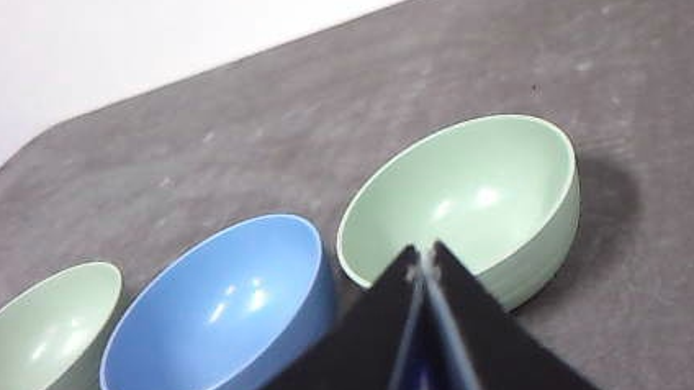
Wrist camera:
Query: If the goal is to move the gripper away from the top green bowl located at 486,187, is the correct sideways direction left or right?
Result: left
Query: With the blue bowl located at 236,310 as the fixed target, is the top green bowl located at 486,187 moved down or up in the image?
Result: down
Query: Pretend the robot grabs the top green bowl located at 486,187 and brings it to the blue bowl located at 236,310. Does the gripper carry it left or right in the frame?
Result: left
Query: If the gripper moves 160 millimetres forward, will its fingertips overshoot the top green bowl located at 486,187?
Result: nope
